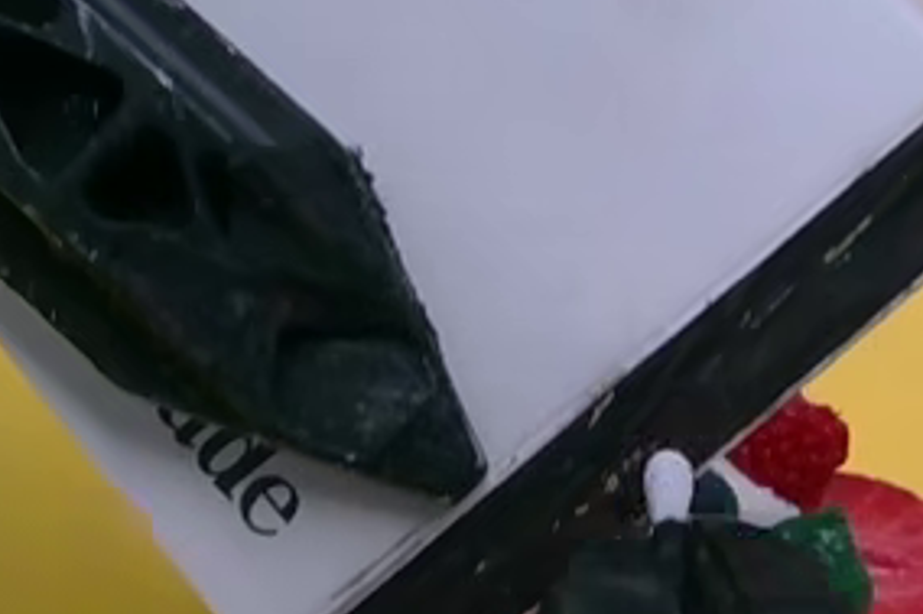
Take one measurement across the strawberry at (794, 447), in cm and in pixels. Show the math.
Real size ≈ 1.5 cm
Edge pixels: (768, 490), (819, 407)
Apparent size = √((819 − 768)² + (490 − 407)²) = 97 px
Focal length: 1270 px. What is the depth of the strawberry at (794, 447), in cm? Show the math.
Depth = focal length × real size / apparent size = 1270 × 1.5 / 97 = 19.6 cm
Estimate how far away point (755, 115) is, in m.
0.115
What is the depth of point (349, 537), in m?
0.112
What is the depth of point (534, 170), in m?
0.115
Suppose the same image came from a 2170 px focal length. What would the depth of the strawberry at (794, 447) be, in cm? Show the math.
Depth = focal length × real size / apparent size = 2170 × 1.5 / 97 = 33.6 cm
